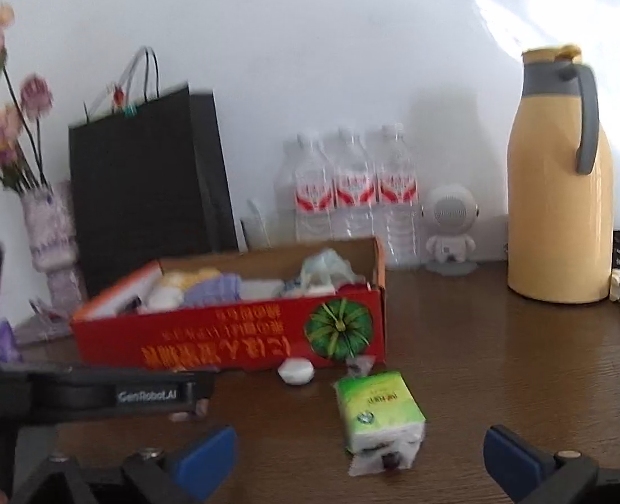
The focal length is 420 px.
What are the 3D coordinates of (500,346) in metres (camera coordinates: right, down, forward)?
(0.178, 0.085, 0.356)

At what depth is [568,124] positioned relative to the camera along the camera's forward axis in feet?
1.279

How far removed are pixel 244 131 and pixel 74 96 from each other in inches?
14.82

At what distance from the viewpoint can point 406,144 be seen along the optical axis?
24.21 inches

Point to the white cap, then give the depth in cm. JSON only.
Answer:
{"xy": [295, 370], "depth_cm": 34.2}

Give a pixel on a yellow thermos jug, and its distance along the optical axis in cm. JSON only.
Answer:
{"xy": [560, 182], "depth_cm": 40.6}

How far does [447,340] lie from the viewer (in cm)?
38.6

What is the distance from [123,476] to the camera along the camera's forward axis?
3.00 inches

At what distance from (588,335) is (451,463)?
0.776ft

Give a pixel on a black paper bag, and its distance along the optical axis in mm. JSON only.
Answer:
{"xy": [146, 182], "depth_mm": 597}

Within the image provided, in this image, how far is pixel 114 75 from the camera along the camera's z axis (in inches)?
26.54

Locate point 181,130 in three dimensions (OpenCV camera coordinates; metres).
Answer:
(-0.187, -0.180, 0.570)

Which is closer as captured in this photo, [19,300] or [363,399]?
[363,399]

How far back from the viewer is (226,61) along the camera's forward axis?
2.123 ft

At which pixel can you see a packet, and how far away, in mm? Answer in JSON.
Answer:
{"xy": [385, 459], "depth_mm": 228}

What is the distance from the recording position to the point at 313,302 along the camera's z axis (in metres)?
0.349

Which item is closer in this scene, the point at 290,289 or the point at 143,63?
the point at 290,289

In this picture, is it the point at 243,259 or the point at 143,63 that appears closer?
the point at 243,259

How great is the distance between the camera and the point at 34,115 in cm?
54.6

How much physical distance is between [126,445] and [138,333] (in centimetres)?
12.1

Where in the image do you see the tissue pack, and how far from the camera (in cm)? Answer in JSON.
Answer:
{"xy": [381, 410], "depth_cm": 25.4}

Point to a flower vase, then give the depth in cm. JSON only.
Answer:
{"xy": [48, 241], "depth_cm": 63.9}

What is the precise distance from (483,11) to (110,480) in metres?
0.743
